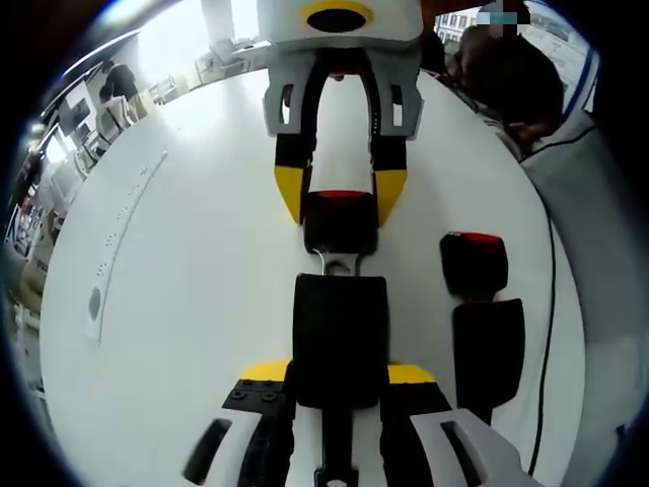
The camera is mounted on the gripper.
Quick sanity check: the spot at pixel (250, 298) more than 64 millimeters out from the camera? (Y/N)
Y

Out of the spot at pixel (355, 112) and the spot at pixel (198, 103), which one is the farther away? Reply in plain English.
My answer is the spot at pixel (198, 103).

Which object, the spot at pixel (461, 293) or the spot at pixel (184, 254), has more distance to the camera? Reply in plain English.
Farther: the spot at pixel (184, 254)

How far apart are the spot at pixel (443, 322) and the spot at pixel (198, 103) in real space, point to point? Reply in plain English.
They're about 609 millimeters apart.

Give me the range from the camera to the spot at pixel (167, 265). Reply in plain English.
Somewhere near 155 millimeters.

Judging from the image, how far is the spot at pixel (461, 293) from the spot at pixel (167, 265)? Reply in plain English.
Straight line: 249 millimeters.

